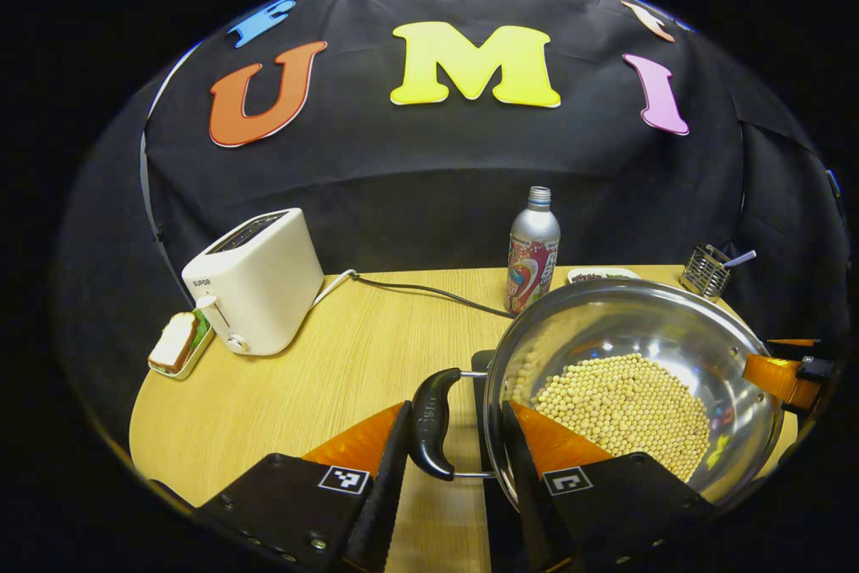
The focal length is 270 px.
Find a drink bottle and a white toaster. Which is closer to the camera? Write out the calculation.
Drink bottle: pixel (534, 251), depth ≈ 30.0 cm
White toaster: pixel (256, 280), depth ≈ 24.3 cm
Compare the depths: 24.3 < 30.0
Closer to the camera: white toaster
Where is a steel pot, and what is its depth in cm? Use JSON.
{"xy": [645, 324], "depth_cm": 22.6}
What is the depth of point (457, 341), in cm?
32.1
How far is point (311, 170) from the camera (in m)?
0.419
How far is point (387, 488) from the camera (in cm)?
6.9
